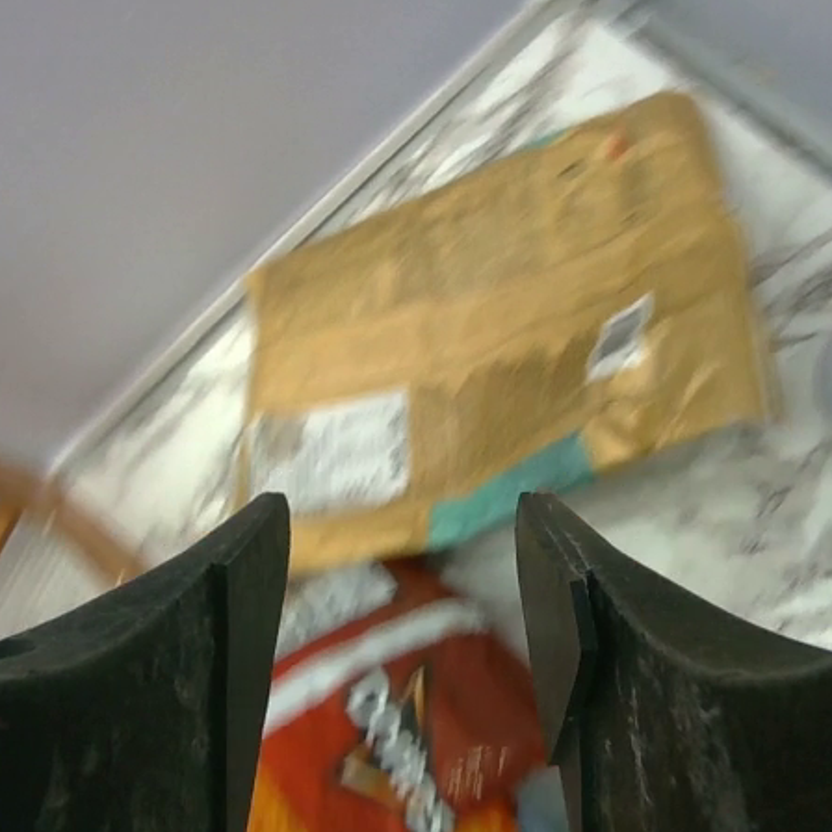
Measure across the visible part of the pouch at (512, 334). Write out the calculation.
Physical size ≈ 26.4 cm
Edges: (236, 448), (744, 240)
Apparent size = √((744 − 236)² + (448 − 240)²) = 549 px
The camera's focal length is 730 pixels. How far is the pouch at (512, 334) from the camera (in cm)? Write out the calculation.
Depth = focal length × physical size / apparent size = 730 × 26.4 / 549 = 35.1 cm
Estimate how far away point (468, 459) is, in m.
0.327
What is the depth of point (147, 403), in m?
0.508
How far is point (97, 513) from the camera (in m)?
0.497
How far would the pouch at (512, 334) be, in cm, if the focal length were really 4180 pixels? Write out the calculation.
Depth = focal length × physical size / apparent size = 4180 × 26.4 / 549 = 201.0 cm
